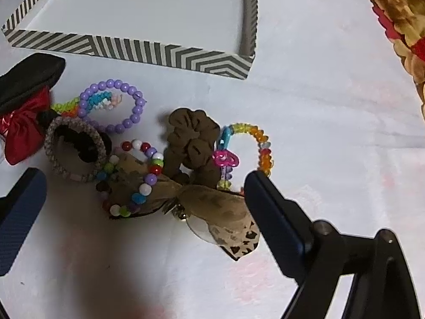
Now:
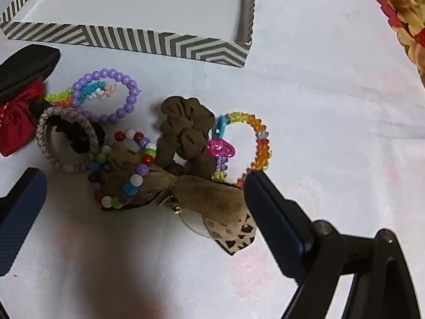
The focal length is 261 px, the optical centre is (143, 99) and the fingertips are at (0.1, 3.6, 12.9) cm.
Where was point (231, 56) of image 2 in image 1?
[234, 69]
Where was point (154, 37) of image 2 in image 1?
[160, 49]
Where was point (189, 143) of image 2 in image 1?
[195, 153]
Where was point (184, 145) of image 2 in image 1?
[190, 156]
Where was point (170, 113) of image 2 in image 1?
[177, 125]
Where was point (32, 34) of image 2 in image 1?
[36, 42]
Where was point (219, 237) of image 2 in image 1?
[224, 244]
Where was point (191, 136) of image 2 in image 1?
[197, 147]
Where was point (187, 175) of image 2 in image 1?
[193, 184]
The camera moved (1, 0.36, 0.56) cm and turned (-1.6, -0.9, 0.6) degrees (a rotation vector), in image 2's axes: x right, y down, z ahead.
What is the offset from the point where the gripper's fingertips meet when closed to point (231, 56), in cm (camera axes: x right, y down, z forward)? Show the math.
Same point in image 1: (234, 69)
Lens distortion: small
With the camera's turn undone = (234, 69) rotated by (1.6, 0.9, -0.6) degrees = (239, 60)
Disparity in x = 239 − 231 = 8 px, too small to triangulate
Estimated depth ≈ 25.1 cm
Right of the camera ≈ 8.9 cm
Down from the camera ≈ -4.3 cm
Offset = (right, down, depth) − fingertips = (8.9, -4.3, 25.1) − (0.1, 3.6, 12.9) = (8.8, -7.9, 12.2) cm
Would the fingertips close on that exact spot? no
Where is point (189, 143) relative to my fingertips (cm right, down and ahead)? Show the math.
Same point in image 1: (195, 153)
Lens distortion: too large to triangulate
Estimated depth ≈ 20.5 cm
Right of the camera = (x − centre x) × depth ÷ focal length = (189 − 143) × 20.5 ÷ 261 = 3.6 cm
Down from the camera = (y − centre y) × depth ÷ focal length = (143 − 99) × 20.5 ÷ 261 = 3.5 cm
Offset = (right, down, depth) − fingertips = (3.6, 3.5, 20.5) − (0.1, 3.6, 12.9) = (3.5, -0.1, 7.6) cm
Would the fingertips close on that exact spot? no
